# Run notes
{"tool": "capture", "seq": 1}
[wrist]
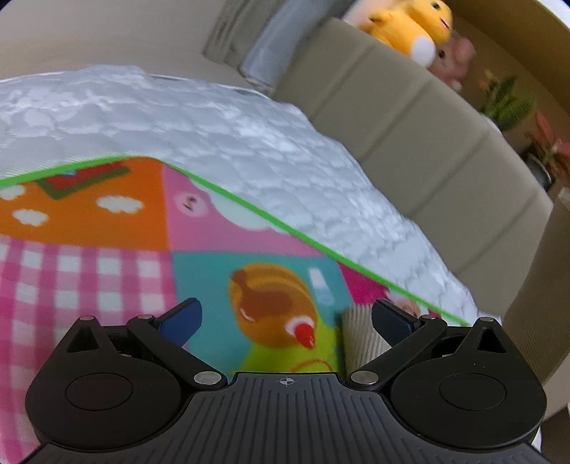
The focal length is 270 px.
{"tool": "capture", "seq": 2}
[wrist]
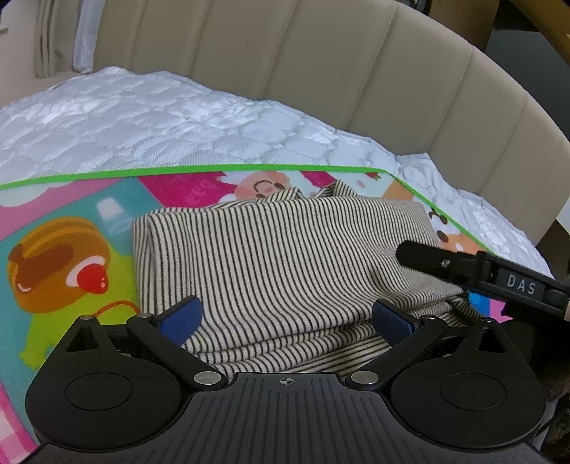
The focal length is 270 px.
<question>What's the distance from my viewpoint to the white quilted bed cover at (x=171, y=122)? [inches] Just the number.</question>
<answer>12.7</answer>
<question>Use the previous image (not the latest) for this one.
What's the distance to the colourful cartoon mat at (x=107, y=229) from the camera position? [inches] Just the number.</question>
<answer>6.6</answer>
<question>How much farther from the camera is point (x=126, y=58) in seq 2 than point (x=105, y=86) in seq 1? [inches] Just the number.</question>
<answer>6.5</answer>
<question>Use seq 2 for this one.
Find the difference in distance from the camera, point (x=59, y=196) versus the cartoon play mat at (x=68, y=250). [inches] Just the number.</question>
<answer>1.0</answer>
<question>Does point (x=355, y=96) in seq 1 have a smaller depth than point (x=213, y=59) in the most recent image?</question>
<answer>no</answer>
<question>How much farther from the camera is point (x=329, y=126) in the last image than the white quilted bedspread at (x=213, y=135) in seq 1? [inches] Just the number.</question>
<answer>5.5</answer>
